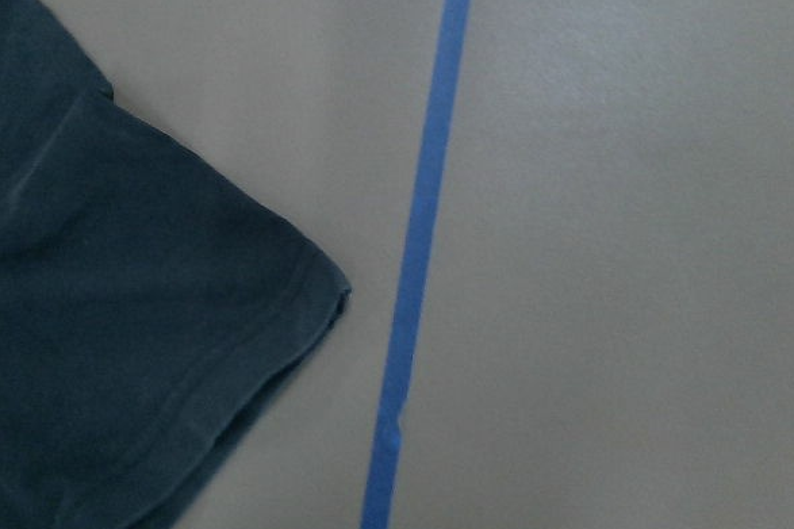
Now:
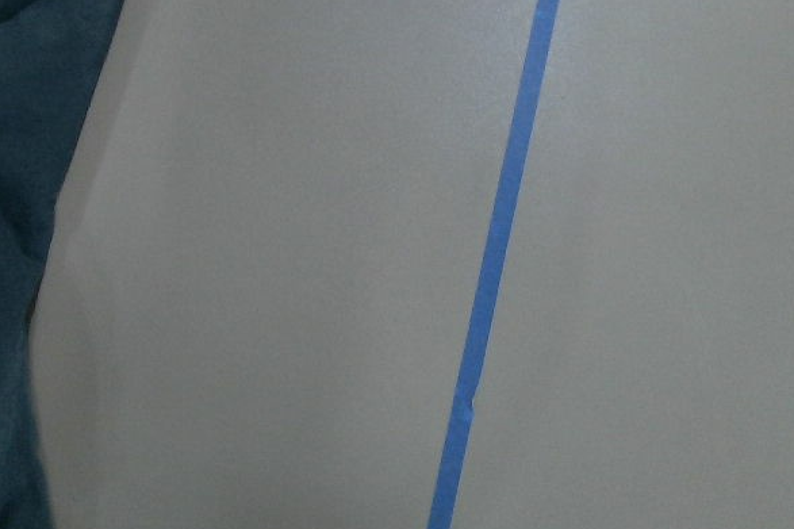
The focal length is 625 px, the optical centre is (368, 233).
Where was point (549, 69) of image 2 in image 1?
[479, 7]
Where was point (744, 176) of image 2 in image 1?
[744, 112]
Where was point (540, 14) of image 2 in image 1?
out of view
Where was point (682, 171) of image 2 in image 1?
[658, 113]
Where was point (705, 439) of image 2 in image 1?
[712, 462]
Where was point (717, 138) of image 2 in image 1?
[703, 67]
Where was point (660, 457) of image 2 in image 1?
[651, 488]
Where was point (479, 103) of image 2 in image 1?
[395, 56]
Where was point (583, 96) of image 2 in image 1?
[523, 34]
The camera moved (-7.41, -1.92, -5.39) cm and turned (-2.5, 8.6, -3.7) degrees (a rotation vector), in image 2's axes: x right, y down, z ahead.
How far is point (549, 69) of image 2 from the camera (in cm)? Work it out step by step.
Match in image 1: (479, 7)
Lens distortion: small
With the camera's turn undone = (479, 7) rotated by (2.5, -8.6, 3.7) degrees = (400, -16)
Parallax in x = 400 - 549 = -149 px
Pixels from centre = 400 - 368 = 32 px
Depth = (focal length × move right - pixels from centre × move ahead) / parallax = (625 × (-7.41) - 32 × (-5.39)) / (-149) = (-4631.25 - (-172.48)) / (-149) = -4458.77 / (-149) = 29.9 cm
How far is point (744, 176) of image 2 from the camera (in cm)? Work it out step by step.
Match in image 1: (744, 112)
Lens distortion: small
With the camera's turn undone = (744, 112) rotated by (2.5, -8.6, 3.7) degrees = (636, 114)
Parallax in x = 636 - 744 = -108 px
Pixels from centre = 636 - 368 = 268 px
Depth = (focal length × move right - pixels from centre × move ahead) / parallax = (625 × (-7.41) - 268 × (-5.39)) / (-108) = (-4631.25 - (-1444.52)) / (-108) = -3186.73 / (-108) = 29.5 cm
